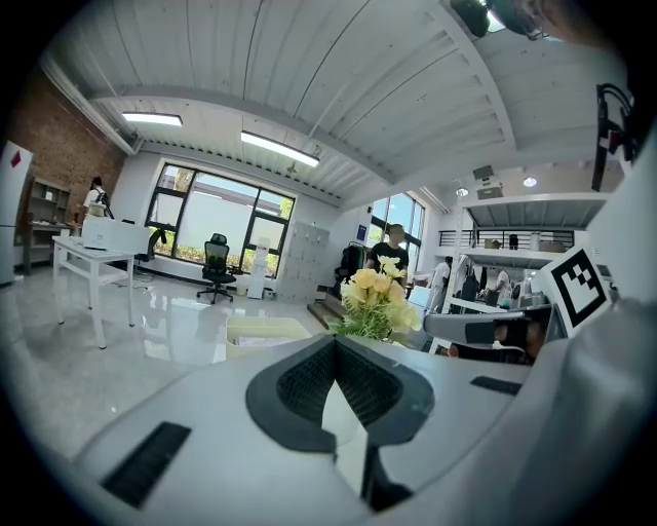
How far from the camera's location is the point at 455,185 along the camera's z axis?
15.774 feet

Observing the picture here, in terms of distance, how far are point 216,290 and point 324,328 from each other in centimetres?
203.5

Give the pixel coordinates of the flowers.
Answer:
(378, 302)

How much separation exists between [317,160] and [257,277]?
2434 mm

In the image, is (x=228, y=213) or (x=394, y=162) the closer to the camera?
(x=394, y=162)

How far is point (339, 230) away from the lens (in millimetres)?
4225

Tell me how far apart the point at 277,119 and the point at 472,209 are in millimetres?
2407

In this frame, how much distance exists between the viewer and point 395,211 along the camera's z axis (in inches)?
212.50

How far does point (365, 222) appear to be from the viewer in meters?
4.65

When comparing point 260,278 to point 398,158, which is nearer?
point 398,158

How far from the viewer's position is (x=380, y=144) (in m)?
1.85

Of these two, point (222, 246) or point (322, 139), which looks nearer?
point (322, 139)

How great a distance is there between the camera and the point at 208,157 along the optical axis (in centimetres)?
246.3

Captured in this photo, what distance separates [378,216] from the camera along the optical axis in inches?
197.93

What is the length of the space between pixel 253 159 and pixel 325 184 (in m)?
1.73

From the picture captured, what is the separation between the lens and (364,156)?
215.3cm

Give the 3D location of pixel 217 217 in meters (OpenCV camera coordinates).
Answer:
(-2.628, -0.997, 3.033)

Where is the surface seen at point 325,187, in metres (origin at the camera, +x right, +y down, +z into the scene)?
(-0.131, -1.801, 3.606)
